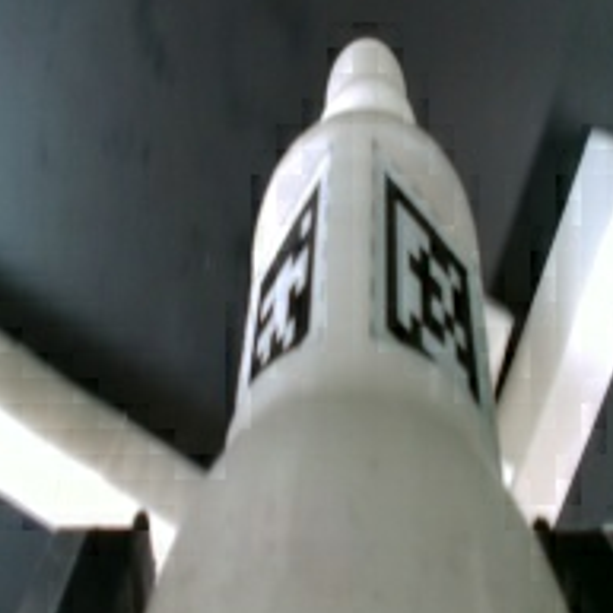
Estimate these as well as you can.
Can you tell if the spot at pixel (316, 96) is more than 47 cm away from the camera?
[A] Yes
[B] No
B
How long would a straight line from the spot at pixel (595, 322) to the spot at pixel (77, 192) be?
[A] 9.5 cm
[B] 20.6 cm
B
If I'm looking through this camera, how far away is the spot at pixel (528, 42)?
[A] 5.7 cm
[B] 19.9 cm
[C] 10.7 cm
B
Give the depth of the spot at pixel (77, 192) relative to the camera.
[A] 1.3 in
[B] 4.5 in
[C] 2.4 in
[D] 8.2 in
D
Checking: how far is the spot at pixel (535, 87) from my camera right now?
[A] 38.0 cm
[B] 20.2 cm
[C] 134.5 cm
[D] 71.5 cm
B
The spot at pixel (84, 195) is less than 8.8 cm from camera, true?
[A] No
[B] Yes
A
